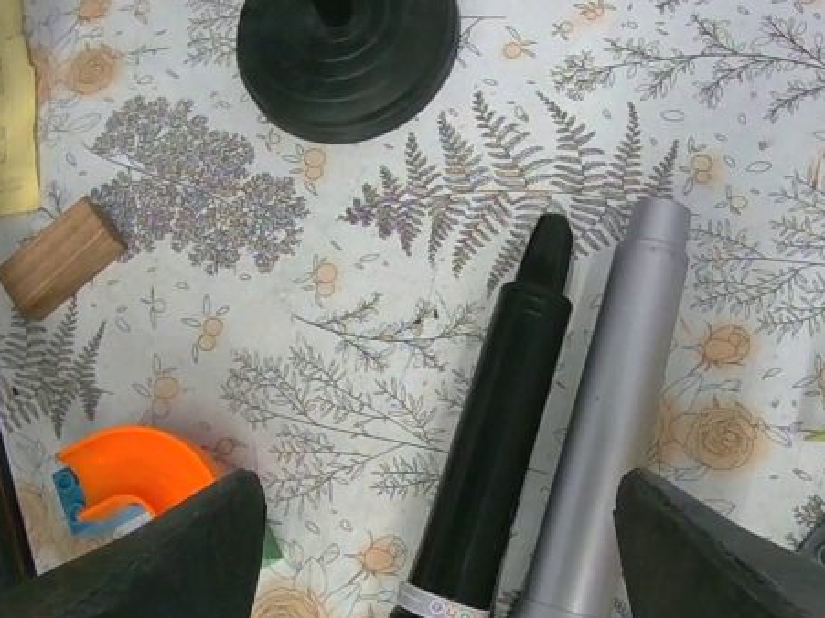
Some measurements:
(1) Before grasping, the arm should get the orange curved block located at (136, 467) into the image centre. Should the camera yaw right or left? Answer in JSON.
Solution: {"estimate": "left"}
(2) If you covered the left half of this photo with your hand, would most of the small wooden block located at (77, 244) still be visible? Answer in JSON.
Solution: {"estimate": "no"}
